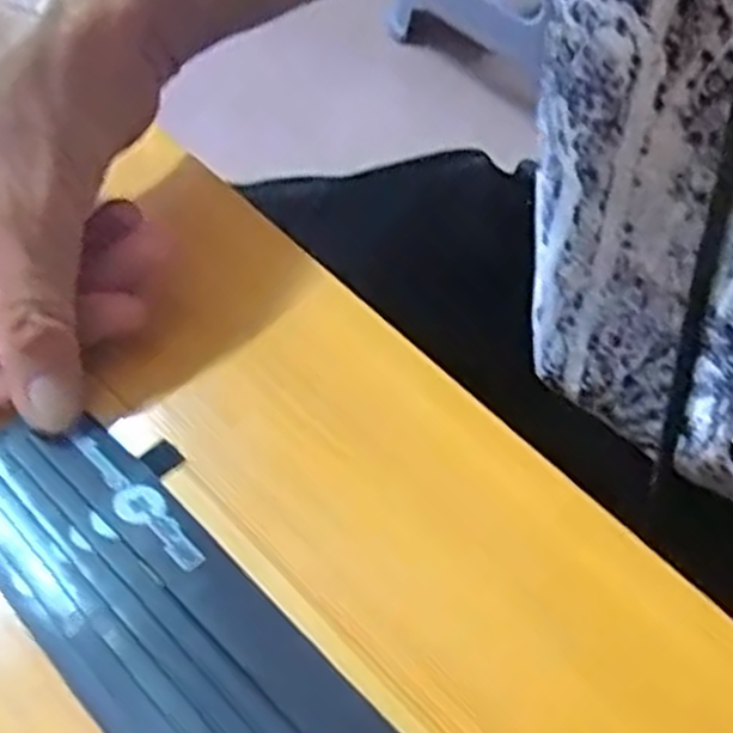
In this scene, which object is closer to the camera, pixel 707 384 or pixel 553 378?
pixel 707 384

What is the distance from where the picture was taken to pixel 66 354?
0.848 feet

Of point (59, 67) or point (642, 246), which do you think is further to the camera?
point (642, 246)

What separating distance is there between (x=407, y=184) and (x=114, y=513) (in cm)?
23.6

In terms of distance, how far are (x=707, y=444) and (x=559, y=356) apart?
6.3 centimetres

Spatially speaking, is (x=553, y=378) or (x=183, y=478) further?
(x=553, y=378)

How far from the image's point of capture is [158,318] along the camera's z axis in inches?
11.07

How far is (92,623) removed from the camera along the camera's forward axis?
23.2 cm

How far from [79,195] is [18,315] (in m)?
0.04

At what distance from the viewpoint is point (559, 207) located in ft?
1.00

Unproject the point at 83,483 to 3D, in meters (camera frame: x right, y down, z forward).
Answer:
(-0.075, 0.032, 0.250)

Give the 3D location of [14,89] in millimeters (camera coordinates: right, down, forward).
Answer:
(-87, -67, 246)

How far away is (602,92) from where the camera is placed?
26.9 cm

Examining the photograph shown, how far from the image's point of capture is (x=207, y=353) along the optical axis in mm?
282

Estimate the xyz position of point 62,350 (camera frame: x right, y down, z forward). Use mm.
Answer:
(-82, -3, 258)

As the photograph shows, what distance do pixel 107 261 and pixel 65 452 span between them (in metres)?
0.06

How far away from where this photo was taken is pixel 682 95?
25.5 cm

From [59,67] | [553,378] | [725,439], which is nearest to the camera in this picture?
[59,67]

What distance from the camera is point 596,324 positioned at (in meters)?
0.31

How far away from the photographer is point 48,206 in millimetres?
251

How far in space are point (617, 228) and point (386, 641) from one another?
0.14 metres

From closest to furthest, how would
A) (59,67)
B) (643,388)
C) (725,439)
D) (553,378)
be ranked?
(59,67) < (725,439) < (643,388) < (553,378)
